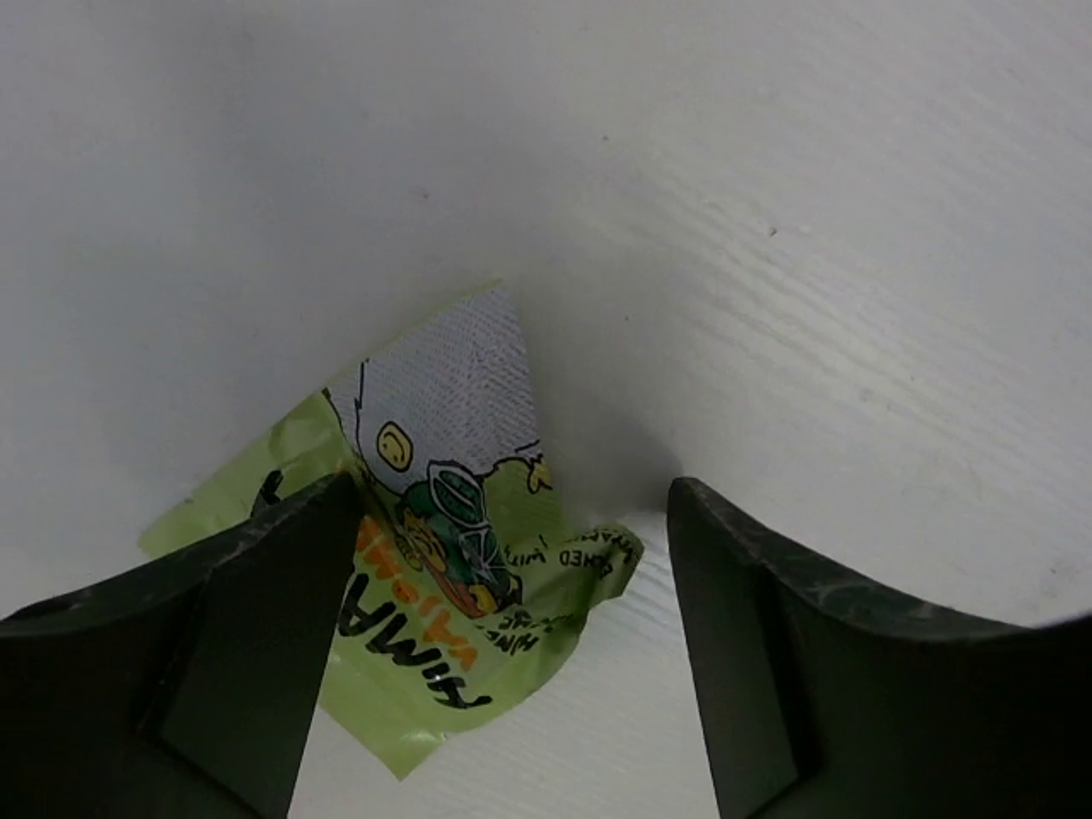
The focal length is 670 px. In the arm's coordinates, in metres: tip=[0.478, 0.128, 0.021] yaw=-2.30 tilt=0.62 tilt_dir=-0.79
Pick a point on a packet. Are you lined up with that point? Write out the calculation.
Packet: pixel (471, 592)
Going straight down, the gripper lands at: (509, 491)
Offset right in the picture ≈ -0.008 m
Offset up in the picture ≈ -0.015 m
Picture right, in the arm's axes = (cos(yaw), sin(yaw)) = (cos(-2.30), sin(-2.30)) = (-0.666, -0.746)
Picture up, in the arm's axes = (-sin(yaw), cos(yaw)) = (0.746, -0.666)
Move = offset right × picture right + offset up × picture up = -0.008 × (-0.666, -0.746) + (-0.015) × (0.746, -0.666) = (-0.006, 0.016) m
New position = tip + move = (0.478, 0.128) + (-0.006, 0.016) = (0.472, 0.144) m
Distance to move = √((-0.006)² + 0.016²) = 0.017 m
Lined up (within 0.02 m)? 0.017 < 0.02, so yes
